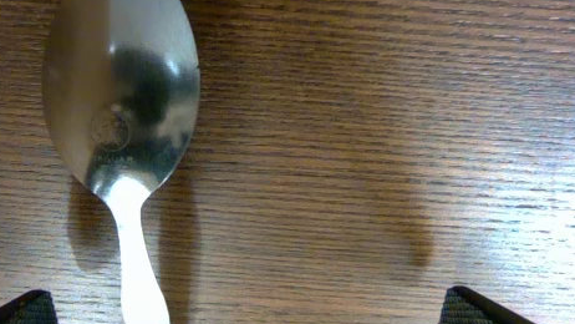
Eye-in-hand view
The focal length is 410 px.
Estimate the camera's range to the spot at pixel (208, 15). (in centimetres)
Approx. 7.4 centimetres.
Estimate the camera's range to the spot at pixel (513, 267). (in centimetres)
Approx. 10.5 centimetres.
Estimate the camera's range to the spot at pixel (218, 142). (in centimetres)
Approx. 8.6 centimetres.
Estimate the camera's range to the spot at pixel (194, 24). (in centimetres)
Approx. 7.4 centimetres.
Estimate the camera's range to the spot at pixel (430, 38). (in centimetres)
Approx. 7.7 centimetres.
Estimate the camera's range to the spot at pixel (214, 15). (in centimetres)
Approx. 7.4 centimetres.
